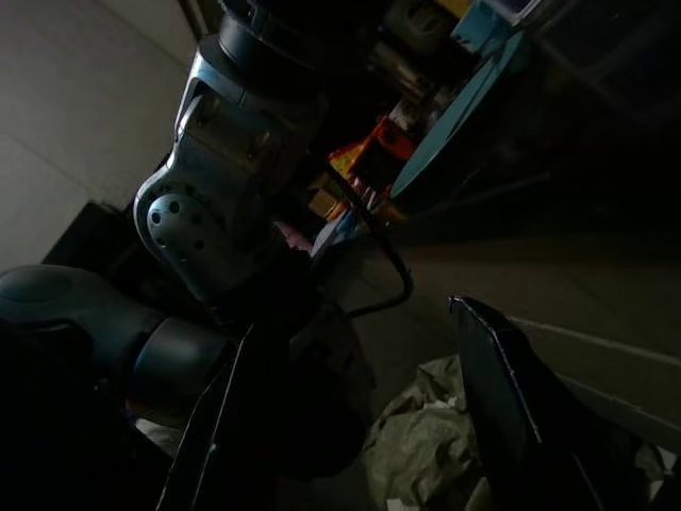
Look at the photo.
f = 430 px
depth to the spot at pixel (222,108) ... 0.21 m
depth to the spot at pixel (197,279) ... 0.22 m
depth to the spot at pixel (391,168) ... 0.77 m
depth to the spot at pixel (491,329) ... 0.09 m
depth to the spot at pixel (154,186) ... 0.21 m
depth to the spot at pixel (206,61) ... 0.20 m
